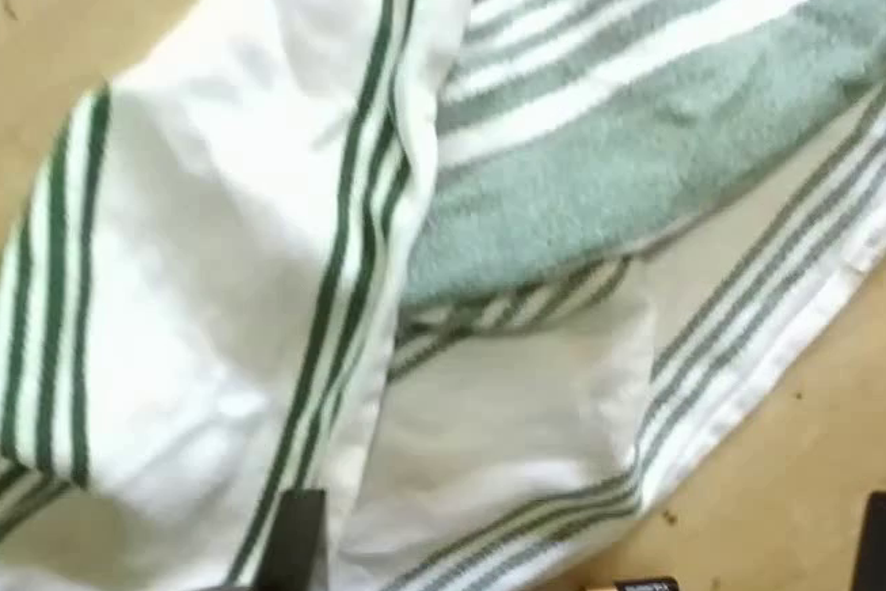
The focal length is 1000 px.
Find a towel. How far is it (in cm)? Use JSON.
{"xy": [457, 223], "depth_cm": 35.8}
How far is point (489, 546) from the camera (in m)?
0.429
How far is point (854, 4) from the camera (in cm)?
37.6
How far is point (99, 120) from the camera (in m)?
0.342
